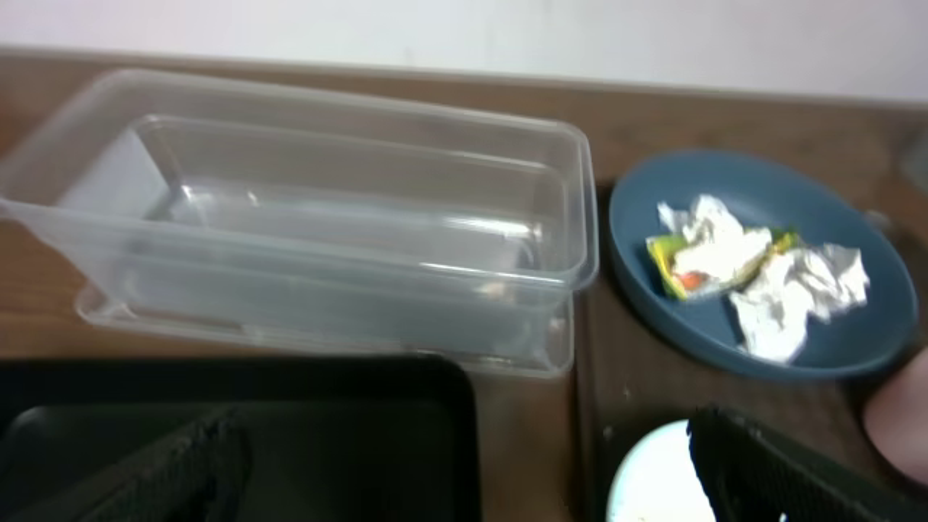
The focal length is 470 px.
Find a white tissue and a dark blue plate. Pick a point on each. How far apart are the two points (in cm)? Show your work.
White tissue: at (809, 283), depth ≈ 32.1 cm
Dark blue plate: at (772, 196), depth ≈ 38.3 cm
Offset in the image plane ≈ 7.0 cm
Depth offset = 38.3 - 32.1 = 6.2 cm
Distance = √(offset in the image plane² + depth offset²) = √(7.0² + 6.2²) = 9.4 cm
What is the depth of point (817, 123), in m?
0.52
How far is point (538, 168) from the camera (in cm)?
32.7
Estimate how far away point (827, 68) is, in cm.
53.9
